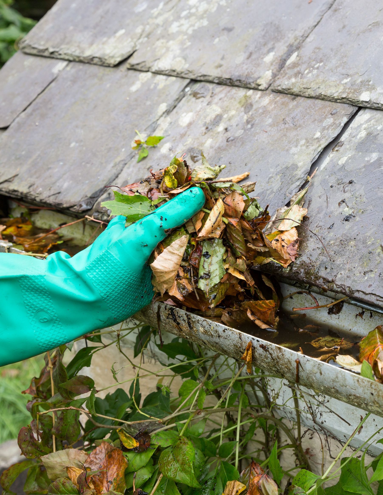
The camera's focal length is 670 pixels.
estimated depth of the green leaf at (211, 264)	76.5 cm
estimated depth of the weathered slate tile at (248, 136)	92.5 cm
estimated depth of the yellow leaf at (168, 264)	75.9 cm
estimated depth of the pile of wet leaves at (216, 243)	76.9 cm
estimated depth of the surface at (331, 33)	94.4 cm
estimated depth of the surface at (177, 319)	78.6 cm
